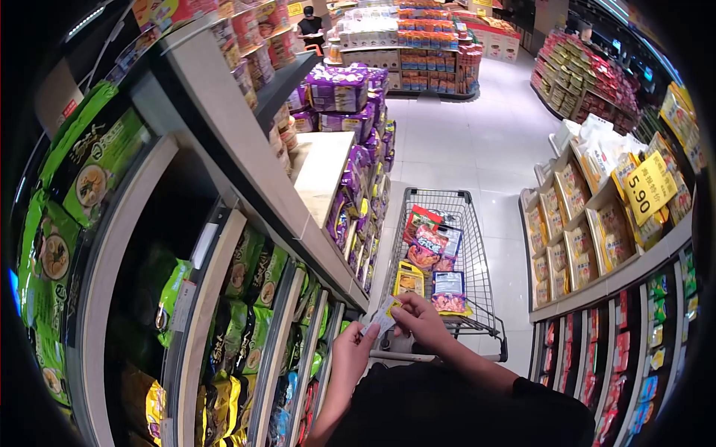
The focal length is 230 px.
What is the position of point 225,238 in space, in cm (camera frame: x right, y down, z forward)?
(-24.4, 2.4, 36.1)

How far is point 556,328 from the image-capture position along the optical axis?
3.322 ft

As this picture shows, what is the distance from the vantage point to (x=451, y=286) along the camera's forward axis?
1.076 meters

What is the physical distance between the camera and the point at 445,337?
393mm

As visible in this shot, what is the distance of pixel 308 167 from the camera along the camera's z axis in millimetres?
794

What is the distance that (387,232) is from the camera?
181.6cm

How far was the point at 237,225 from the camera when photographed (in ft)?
1.274

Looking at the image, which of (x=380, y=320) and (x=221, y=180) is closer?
(x=221, y=180)

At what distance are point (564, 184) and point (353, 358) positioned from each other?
5.132 feet

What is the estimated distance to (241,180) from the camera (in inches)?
14.50

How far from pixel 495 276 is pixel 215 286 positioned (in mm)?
2317

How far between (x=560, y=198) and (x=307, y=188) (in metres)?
1.535

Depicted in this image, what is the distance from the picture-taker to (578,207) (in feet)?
2.879

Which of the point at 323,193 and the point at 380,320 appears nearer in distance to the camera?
the point at 380,320

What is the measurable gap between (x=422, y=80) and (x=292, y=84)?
8.186 feet

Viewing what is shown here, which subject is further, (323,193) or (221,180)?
(323,193)

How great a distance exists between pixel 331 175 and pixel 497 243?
1730mm

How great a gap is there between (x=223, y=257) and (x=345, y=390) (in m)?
0.341

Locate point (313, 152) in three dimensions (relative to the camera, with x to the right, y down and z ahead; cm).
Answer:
(-18.2, -28.2, 83.8)

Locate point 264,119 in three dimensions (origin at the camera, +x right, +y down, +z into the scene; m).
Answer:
(-0.200, -0.221, 0.411)

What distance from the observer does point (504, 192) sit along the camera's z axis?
1747mm
